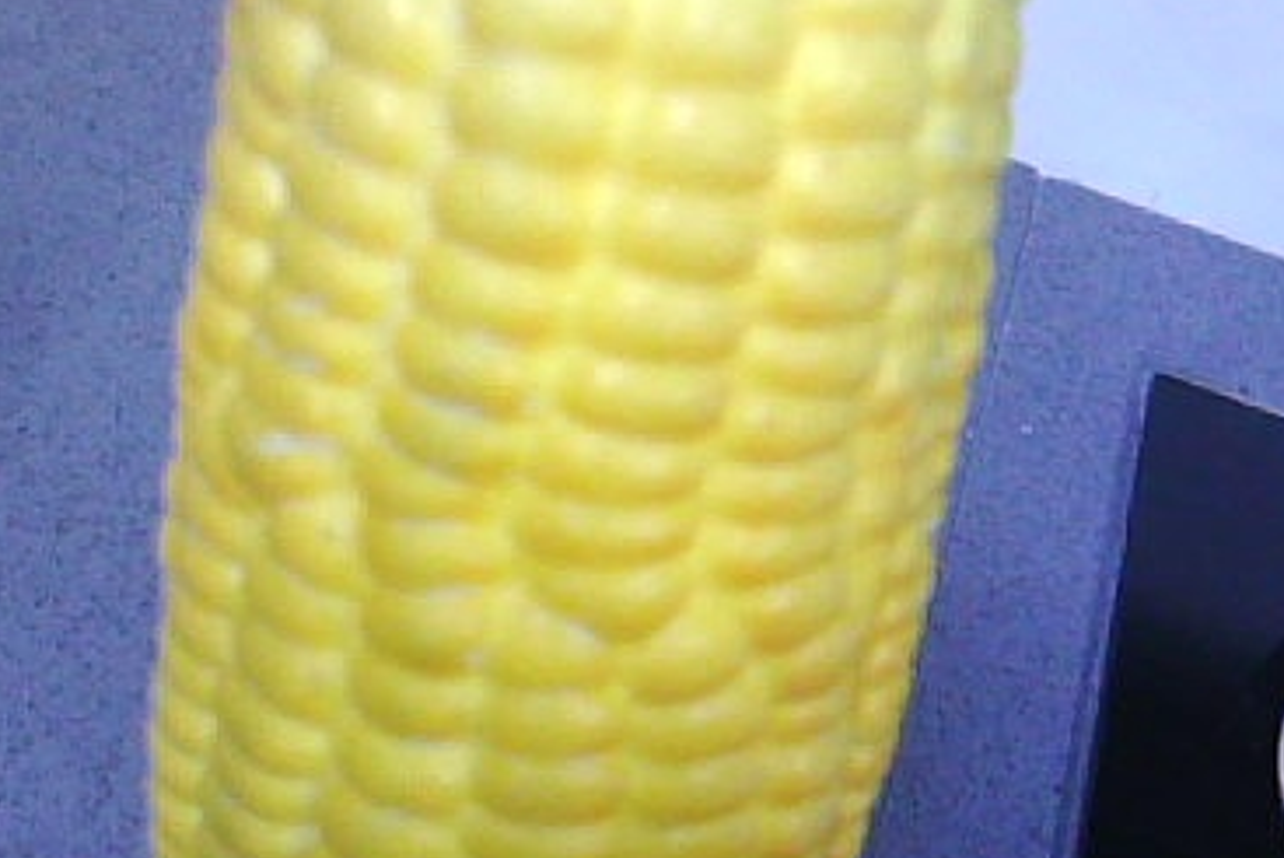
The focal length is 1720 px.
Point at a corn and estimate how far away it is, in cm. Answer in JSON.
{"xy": [579, 334], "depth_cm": 7.9}
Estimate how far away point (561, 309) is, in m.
0.078
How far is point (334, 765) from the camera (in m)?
0.092
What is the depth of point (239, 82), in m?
0.083
